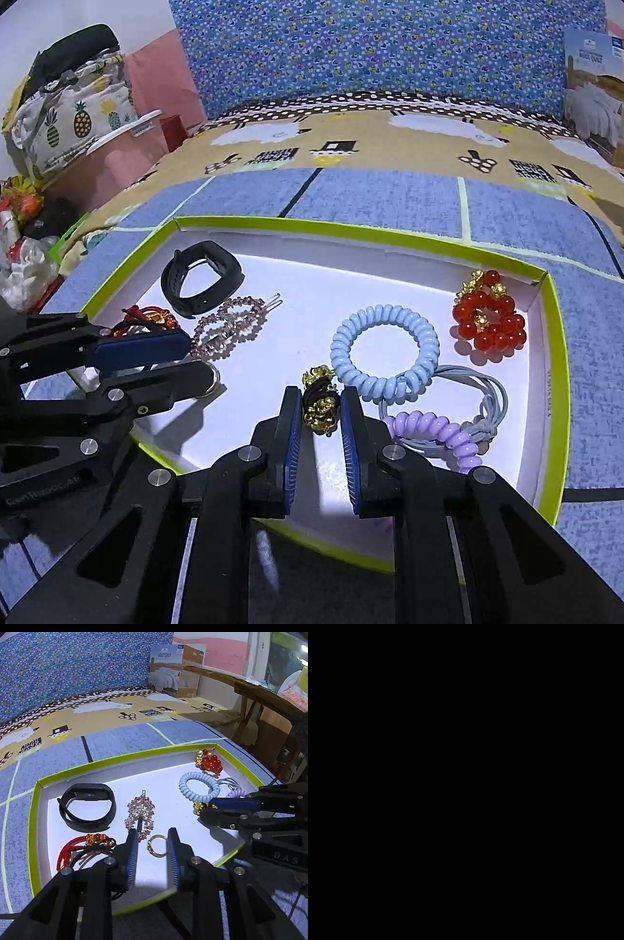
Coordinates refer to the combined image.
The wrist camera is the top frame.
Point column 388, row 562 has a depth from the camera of 7 cm.
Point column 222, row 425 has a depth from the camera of 13 cm.
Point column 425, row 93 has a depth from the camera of 91 cm.
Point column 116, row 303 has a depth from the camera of 19 cm.
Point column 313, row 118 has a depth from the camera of 81 cm.
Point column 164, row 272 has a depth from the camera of 20 cm.
